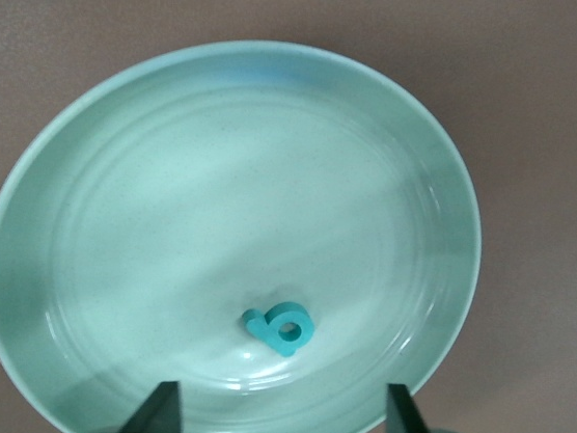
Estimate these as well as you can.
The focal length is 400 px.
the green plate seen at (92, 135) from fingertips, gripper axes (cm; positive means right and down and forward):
[-6.3, -10.1, -1.9]
